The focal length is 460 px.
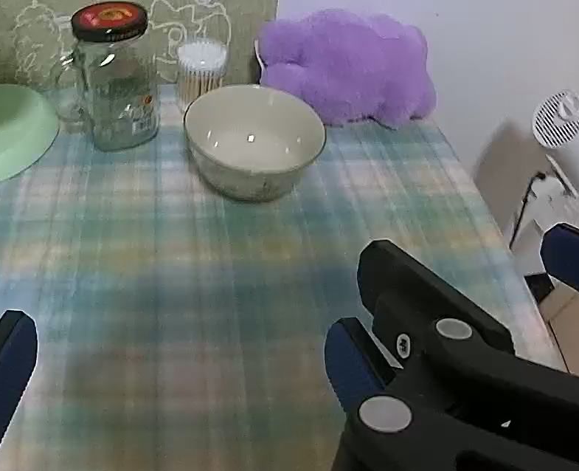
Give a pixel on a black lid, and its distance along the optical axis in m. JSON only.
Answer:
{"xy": [111, 22], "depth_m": 0.341}

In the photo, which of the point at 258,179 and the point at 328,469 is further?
the point at 258,179

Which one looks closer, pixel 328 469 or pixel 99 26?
pixel 328 469

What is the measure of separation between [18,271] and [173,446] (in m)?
0.195

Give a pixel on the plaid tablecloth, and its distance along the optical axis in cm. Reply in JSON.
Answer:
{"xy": [144, 272], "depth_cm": 35.6}

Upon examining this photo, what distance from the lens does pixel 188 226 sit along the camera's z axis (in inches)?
15.51

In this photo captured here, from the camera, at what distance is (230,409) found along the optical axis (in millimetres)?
301

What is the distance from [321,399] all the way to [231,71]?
41.1 centimetres

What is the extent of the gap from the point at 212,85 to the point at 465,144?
1.623 ft

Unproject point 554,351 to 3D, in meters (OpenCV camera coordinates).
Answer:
(0.265, 0.115, 0.380)

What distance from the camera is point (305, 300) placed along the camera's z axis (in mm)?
369

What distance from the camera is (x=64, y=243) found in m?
0.355

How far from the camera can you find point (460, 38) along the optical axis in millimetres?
583

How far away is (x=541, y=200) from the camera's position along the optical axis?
64.9 centimetres

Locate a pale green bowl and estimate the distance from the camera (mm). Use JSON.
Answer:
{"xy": [255, 141], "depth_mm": 434}

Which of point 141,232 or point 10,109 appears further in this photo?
point 10,109

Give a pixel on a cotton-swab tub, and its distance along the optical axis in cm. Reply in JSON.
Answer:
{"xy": [201, 69], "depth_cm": 44.3}

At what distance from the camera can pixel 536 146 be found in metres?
0.812

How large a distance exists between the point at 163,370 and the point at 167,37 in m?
0.384

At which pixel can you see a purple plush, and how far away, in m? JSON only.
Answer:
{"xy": [351, 65], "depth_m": 0.480}

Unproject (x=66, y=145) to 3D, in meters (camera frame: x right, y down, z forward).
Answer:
(-0.233, -0.094, 0.430)

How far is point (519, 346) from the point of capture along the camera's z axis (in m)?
0.376
